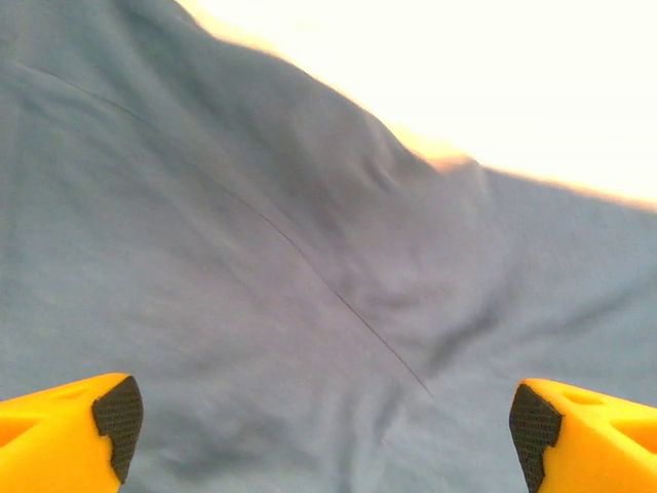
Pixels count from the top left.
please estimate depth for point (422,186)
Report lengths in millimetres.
209
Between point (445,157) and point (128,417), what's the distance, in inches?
7.2
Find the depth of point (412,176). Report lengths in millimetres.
207
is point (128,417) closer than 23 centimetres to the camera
yes
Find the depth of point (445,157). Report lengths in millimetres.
211
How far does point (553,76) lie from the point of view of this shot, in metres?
0.224
